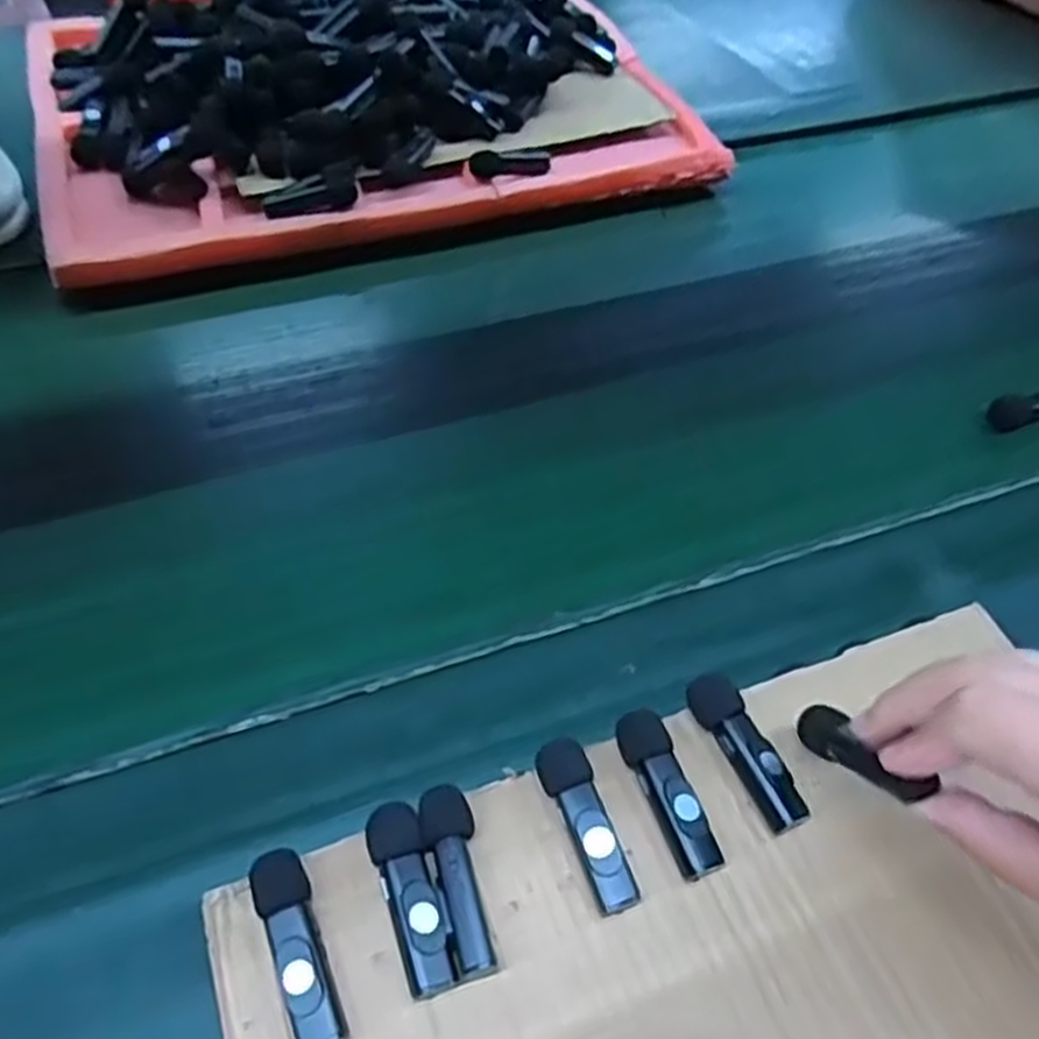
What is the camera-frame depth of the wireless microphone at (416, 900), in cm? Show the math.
Edge pixels: (382, 804), (439, 993)
Real size across the line of sight ≈ 6.9 cm
Size in pixels = √((439 − 382)² + (993 − 804)²) = 197 px
Focal length ≈ 900 px
Depth = focal length × real size ÷ size in pixels = 900 × 6.9 ÷ 197 = 31.5 cm
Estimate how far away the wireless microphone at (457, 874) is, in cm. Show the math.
Edge pixels: (439, 785), (485, 975)
Real size across the line of sight ≈ 7.0 cm
Size in pixels = √((485 − 439)² + (975 − 785)²) = 195 px
Depth = focal length × real size ÷ size in pixels = 900 × 7.0 ÷ 195 = 32.3 cm
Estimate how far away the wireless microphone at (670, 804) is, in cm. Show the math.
Edge pixels: (629, 712), (708, 872)
Real size across the line of sight ≈ 6.8 cm
Size in pixels = √((708 − 629)² + (872 − 712)²) = 178 px
Depth = focal length × real size ÷ size in pixels = 900 × 6.8 ÷ 178 = 34.4 cm
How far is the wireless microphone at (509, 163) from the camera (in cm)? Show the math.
Edge pixels: (468, 167), (550, 160)
Real size across the line of sight ≈ 6.1 cm
Size in pixels = √((550 − 468)² + (167 − 160)²) = 82 px
Depth = focal length × real size ÷ size in pixels = 900 × 6.1 ÷ 82 = 67.0 cm
